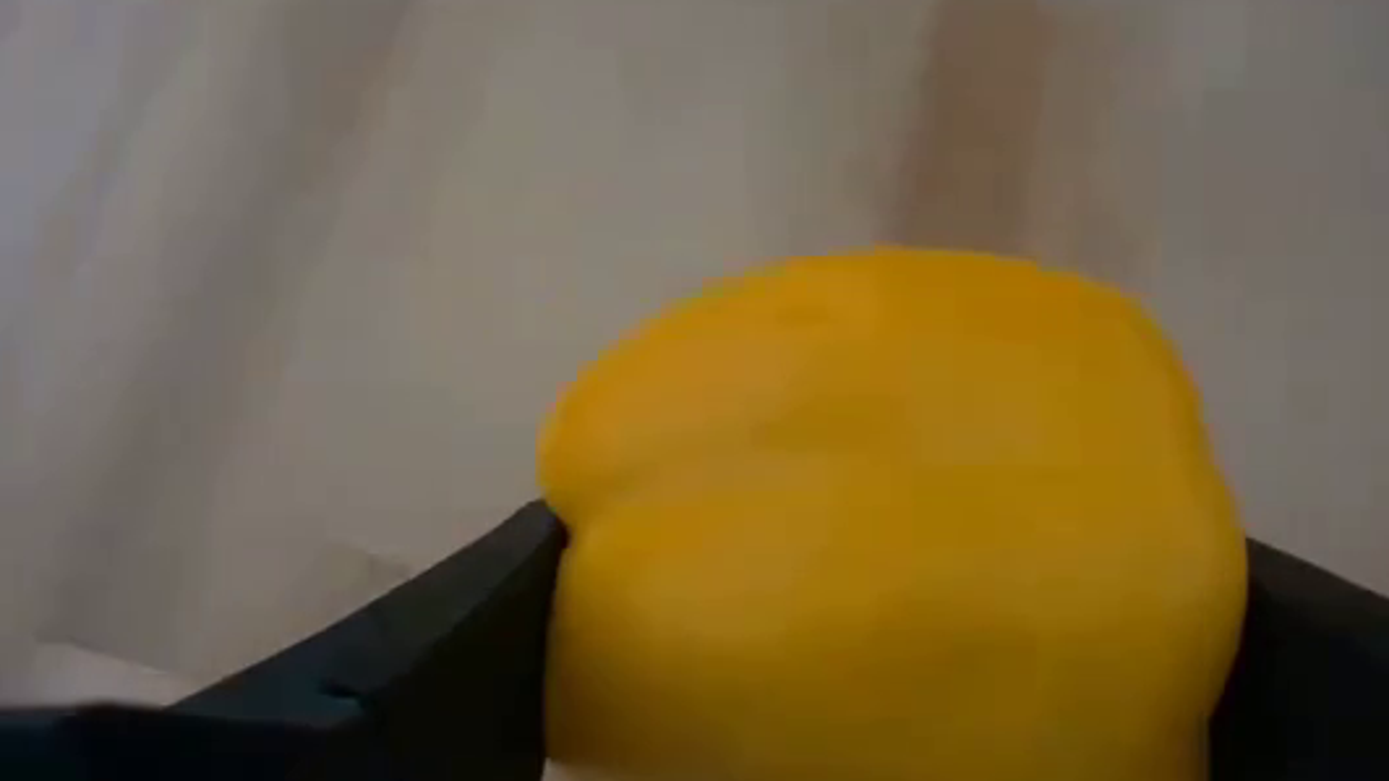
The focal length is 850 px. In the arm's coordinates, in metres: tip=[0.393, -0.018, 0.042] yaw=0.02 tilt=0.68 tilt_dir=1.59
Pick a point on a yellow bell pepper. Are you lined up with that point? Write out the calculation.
Yellow bell pepper: pixel (894, 549)
Going straight down, the gripper lands at: (869, 548)
Offset right in the image ≈ 0.000 m
Offset up in the image ≈ -0.005 m
Image right, in the arm's axes = (cos(yaw), sin(yaw)) = (cos(0.02), sin(0.02)) = (1.000, 0.020)
Image up, in the arm's axes = (-sin(yaw), cos(yaw)) = (-0.020, 1.000)
Move = offset right × image right + offset up × image up = 0.000 × (1.000, 0.020) + (-0.005) × (-0.020, 1.000) = (0.000, -0.005) m
New position = tip + move = (0.393, -0.018) + (0.000, -0.005) = (0.393, -0.023) m
Length of the move = √(0.000² + (-0.005)²) = 0.005 m
Lined up (within 0.02 m)? 0.005 < 0.02, so yes
